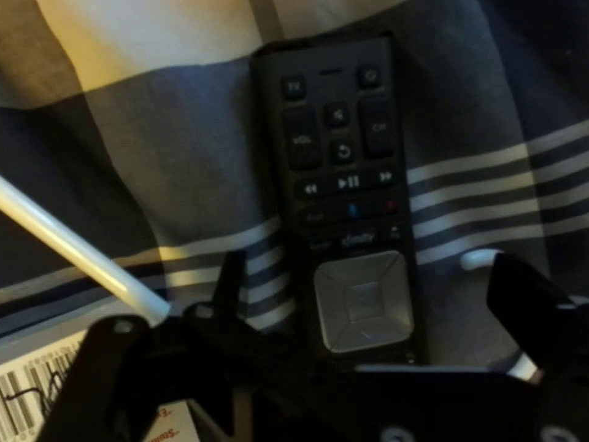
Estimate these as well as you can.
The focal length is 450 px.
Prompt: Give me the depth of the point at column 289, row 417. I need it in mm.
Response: 80 mm

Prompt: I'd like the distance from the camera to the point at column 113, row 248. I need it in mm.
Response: 162 mm

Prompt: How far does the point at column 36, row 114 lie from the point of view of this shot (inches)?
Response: 6.0 in

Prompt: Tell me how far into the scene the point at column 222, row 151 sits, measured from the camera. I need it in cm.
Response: 15.7 cm

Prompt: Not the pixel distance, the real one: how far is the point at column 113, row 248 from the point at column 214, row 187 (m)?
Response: 0.044 m

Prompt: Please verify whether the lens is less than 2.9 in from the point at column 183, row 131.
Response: nope

